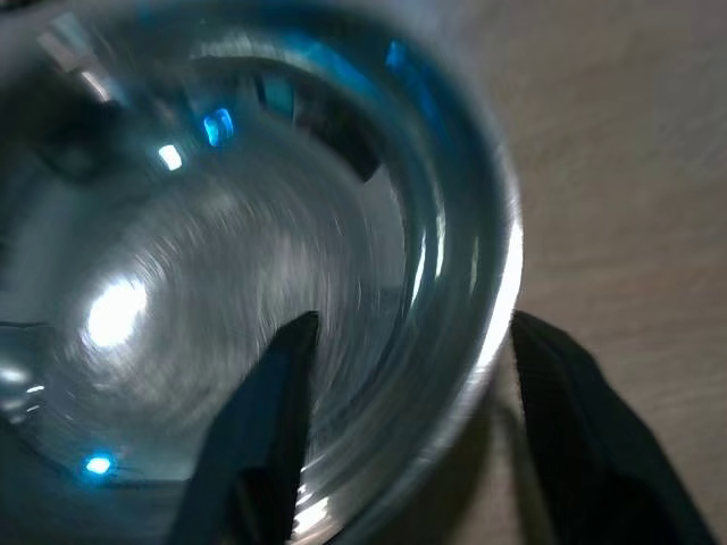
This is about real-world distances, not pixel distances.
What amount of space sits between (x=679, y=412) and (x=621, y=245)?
1.77 inches

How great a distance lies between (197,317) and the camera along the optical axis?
130mm

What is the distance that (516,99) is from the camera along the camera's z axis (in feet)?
0.521

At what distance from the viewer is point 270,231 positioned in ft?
0.437

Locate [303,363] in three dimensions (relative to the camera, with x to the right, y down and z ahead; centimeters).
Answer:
(-1.1, 1.8, 8.5)

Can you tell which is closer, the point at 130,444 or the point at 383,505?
the point at 383,505

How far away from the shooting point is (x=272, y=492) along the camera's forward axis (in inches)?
2.67

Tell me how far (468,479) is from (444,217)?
0.063 metres

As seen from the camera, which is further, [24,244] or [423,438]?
[24,244]

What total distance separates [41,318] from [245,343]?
0.063m

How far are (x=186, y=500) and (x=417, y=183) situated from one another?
0.308 feet

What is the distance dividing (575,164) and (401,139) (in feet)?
0.183

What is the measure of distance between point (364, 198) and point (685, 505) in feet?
0.334

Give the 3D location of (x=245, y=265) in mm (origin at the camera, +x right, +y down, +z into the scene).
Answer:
(-34, -1, 134)

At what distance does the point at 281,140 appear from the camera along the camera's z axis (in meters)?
0.145

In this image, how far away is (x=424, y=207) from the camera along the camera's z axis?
0.412 ft

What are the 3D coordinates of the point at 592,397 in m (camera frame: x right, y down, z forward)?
(0.037, 0.021, 0.074)

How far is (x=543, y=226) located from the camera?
0.445 feet

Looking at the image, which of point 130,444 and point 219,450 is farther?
point 130,444

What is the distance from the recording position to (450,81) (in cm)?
11.4

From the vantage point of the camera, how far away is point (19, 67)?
0.143m
